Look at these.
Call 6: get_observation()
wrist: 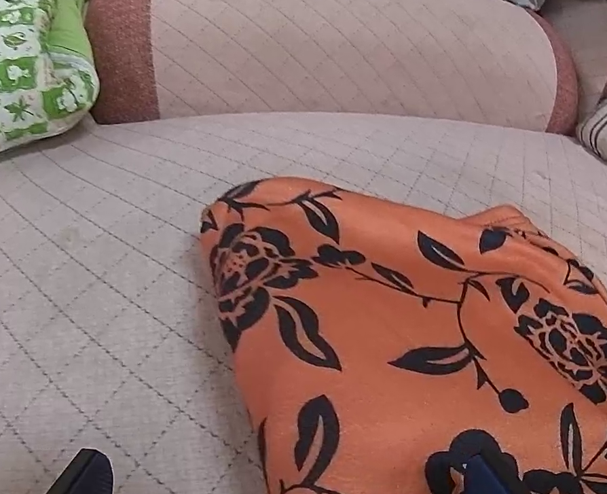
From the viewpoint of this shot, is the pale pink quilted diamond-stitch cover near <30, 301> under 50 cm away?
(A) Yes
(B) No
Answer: (A) Yes
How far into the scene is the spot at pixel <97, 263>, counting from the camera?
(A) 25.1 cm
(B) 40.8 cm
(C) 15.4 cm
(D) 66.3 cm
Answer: (A) 25.1 cm
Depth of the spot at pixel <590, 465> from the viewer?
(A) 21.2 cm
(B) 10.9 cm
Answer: (B) 10.9 cm
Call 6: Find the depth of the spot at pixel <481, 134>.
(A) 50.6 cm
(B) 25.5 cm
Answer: (A) 50.6 cm
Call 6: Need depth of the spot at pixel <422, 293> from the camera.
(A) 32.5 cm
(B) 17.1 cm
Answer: (B) 17.1 cm
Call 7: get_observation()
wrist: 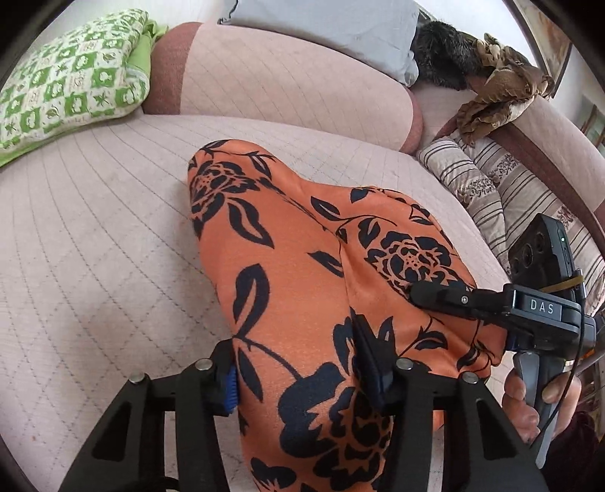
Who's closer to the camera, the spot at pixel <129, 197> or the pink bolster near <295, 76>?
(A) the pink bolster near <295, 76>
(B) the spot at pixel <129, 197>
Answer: (B) the spot at pixel <129, 197>
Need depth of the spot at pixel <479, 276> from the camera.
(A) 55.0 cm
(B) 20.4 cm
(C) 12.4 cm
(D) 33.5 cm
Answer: (D) 33.5 cm
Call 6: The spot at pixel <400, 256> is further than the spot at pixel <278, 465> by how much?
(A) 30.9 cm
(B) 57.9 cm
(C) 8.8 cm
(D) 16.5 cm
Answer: (C) 8.8 cm
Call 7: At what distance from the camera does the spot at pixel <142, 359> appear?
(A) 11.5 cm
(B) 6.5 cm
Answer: (A) 11.5 cm
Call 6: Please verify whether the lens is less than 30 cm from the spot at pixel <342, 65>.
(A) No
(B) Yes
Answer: (A) No
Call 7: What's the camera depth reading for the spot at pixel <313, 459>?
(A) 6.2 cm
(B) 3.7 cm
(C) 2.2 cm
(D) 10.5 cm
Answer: (A) 6.2 cm
